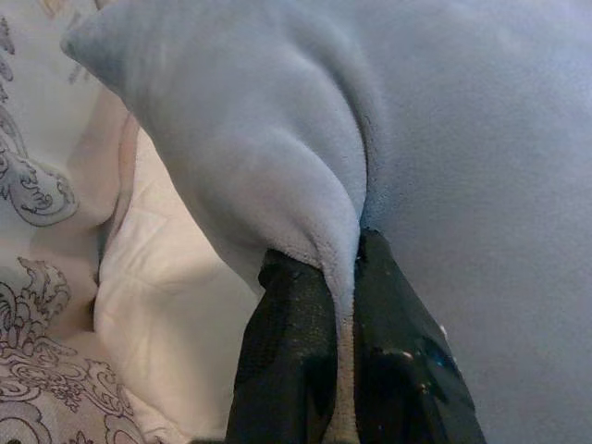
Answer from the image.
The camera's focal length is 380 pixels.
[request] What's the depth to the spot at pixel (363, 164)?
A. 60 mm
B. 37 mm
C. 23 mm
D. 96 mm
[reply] D. 96 mm
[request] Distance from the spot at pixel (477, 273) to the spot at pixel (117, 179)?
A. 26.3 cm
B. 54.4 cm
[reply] B. 54.4 cm
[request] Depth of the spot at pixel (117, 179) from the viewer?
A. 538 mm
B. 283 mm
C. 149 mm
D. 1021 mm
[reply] A. 538 mm
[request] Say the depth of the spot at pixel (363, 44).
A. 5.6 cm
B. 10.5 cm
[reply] B. 10.5 cm
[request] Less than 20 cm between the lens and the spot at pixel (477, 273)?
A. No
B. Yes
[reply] B. Yes
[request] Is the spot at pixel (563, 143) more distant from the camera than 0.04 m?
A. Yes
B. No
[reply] A. Yes
